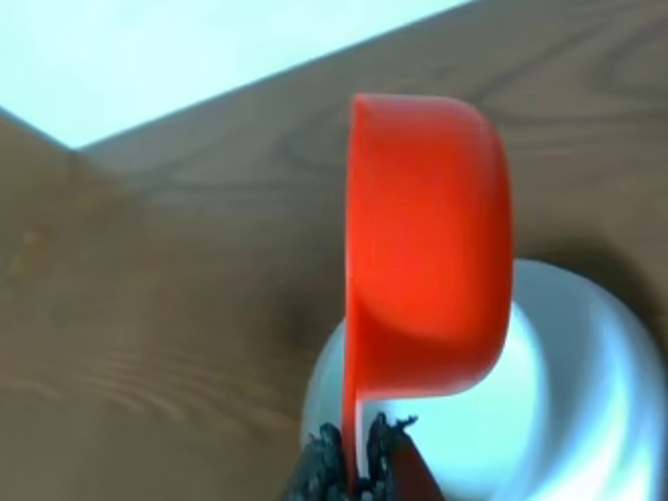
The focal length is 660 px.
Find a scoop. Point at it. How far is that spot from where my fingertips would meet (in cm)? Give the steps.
Where the fingertips would meet: pixel (338, 496), depth ~ 9.5 cm
Scoop: pixel (429, 188), depth ~ 9.6 cm
Forward = object depth - fingertip depth = 9.6 - 9.5 = 0.1 cm
Right of the fingertips ~ 1.3 cm
Down from the fingertips ~ -4.5 cm
Distance = sqrt(forward**2 + right**2 + down**2) = sqrt(0.1**2 + 1.3**2 + (-4.5)**2) = 4.7 cm
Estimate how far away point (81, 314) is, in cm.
71.2
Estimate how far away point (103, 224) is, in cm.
78.2
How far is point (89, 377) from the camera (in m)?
0.644
